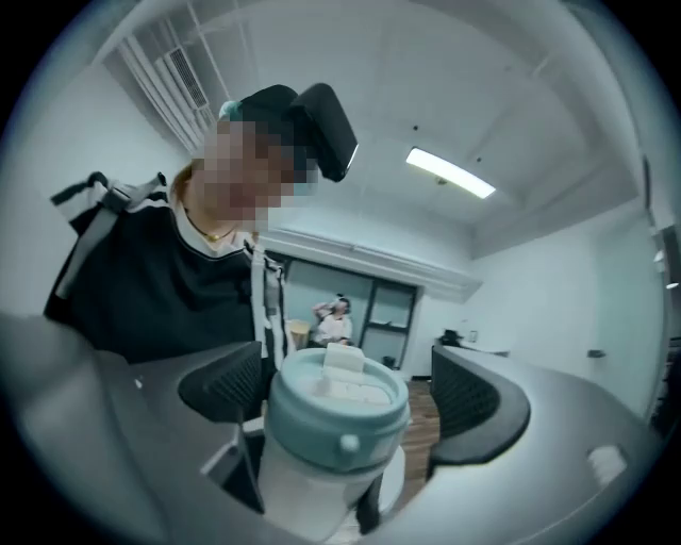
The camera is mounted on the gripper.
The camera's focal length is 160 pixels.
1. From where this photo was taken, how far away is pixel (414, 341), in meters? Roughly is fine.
2.59 meters or so.
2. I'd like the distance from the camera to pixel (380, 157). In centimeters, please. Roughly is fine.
The depth is 208 centimeters.
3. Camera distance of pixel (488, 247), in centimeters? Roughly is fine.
Its depth is about 238 centimeters.
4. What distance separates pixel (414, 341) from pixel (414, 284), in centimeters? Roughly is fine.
Approximately 102 centimeters.
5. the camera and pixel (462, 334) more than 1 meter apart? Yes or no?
yes
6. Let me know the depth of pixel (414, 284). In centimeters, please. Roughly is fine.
280 centimeters from the camera.
